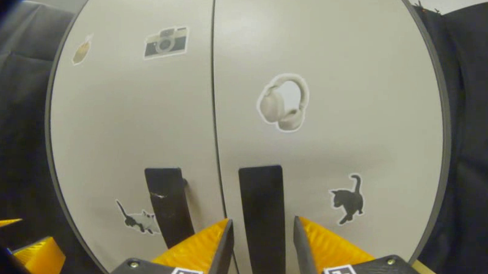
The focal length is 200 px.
[request] If the headphone sticker at (270, 105) rolls and bumps the black vertical handle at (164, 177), does the black vertical handle get pushed left or right as the camera sees it?
[reply] left
[request] Pulling the black vertical handle to centre it in the picture: is the leading edge its left or right side?
[reply] right
[request] Discarding the one that sits higher in the picture, which of the black vertical handle or the headphone sticker at (270, 105) is kept?
[reply] the black vertical handle
[request] Sliding the headphone sticker at (270, 105) straight sideways in the image until it meets the cat sticker at (349, 199), which direction would it travel: right or left?
[reply] right
